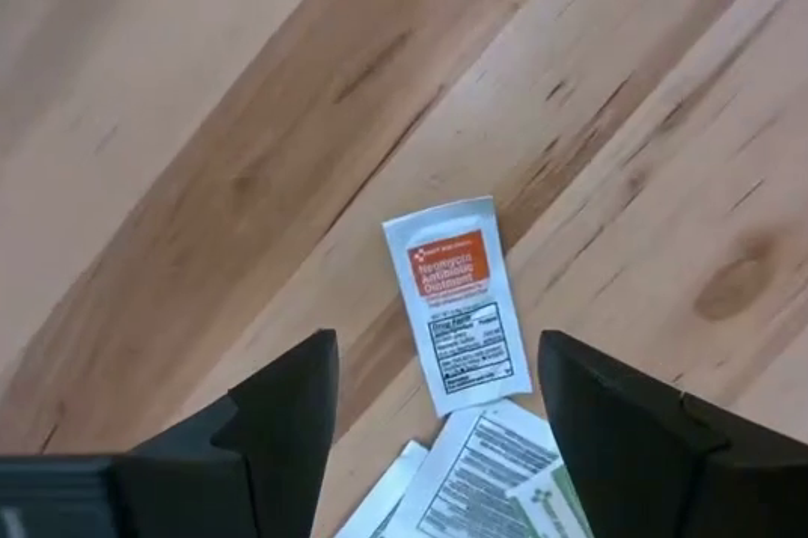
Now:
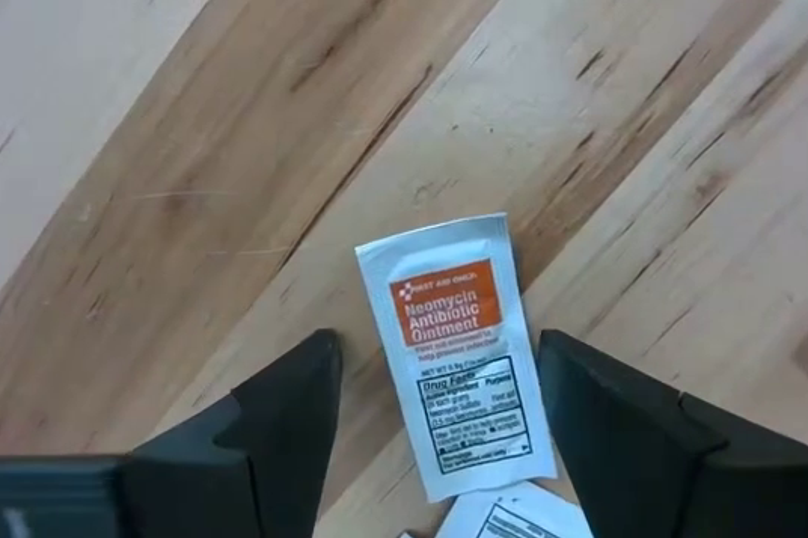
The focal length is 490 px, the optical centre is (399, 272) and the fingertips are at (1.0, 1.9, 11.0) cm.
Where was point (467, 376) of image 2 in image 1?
[465, 318]
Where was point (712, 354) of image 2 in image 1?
[635, 303]
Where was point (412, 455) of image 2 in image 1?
[423, 379]
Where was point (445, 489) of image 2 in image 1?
[449, 405]
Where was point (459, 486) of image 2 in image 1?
[459, 402]
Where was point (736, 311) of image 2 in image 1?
[653, 272]
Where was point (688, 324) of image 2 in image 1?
[622, 281]
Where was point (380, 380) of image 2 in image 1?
[404, 322]
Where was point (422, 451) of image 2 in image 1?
[432, 376]
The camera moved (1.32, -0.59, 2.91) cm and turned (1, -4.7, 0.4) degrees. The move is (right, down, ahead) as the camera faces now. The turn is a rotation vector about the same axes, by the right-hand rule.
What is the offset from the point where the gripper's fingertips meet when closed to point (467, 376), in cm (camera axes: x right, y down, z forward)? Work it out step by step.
Same point in image 1: (465, 318)
Lens distortion: small
Corrected for the turn = (465, 318) rotated by (-1, 4.7, -0.4) degrees = (507, 327)
Parallax in y = 327 - 376 = -49 px
Pixels from centre = 327 - 272 = 55 px
Depth = (focal length × move down - pixels from centre × move ahead) / parallax = (490 × (-0.59) - 55 × 2.91) / (-49) = (-289.1 - 160.05) / (-49) = -449.15 / (-49) = 9.2 cm
Right of the camera = (x - centre x) × depth / focal length = (467 - 399) × 9.2 / 490 = 1.3 cm
Down from the camera = (y - centre y) × depth / focal length = (376 - 272) × 9.2 / 490 = 2.0 cm
From the fingertips = (right, down, depth) - fingertips = (1.3, 2.0, 9.2) - (1.0, 1.9, 11.0) = (0.3, 0.1, -1.8) cm
Between the fingers? yes
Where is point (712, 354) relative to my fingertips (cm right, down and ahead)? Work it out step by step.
Same point in image 1: (635, 303)
Lens distortion: small
Corrected for the turn = (635, 303) rotated by (-1, 4.7, -0.4) degrees = (687, 311)
Parallax in y = 311 - 354 = -43 px
Pixels from centre = 311 - 272 = 39 px
Depth = (focal length × move down - pixels from centre × move ahead) / parallax = (490 × (-0.59) - 39 × 2.91) / (-43) = (-289.1 - 113.49) / (-43) = -402.59 / (-43) = 9.4 cm
Right of the camera = (x - centre x) × depth / focal length = (712 - 399) × 9.4 / 490 = 6.0 cm
Down from the camera = (y - centre y) × depth / focal length = (354 - 272) × 9.4 / 490 = 1.6 cm
From the fingertips = (right, down, depth) - fingertips = (6.0, 1.6, 9.4) - (1.0, 1.9, 11.0) = (5.0, -0.3, -1.6) cm
Between the fingers? no
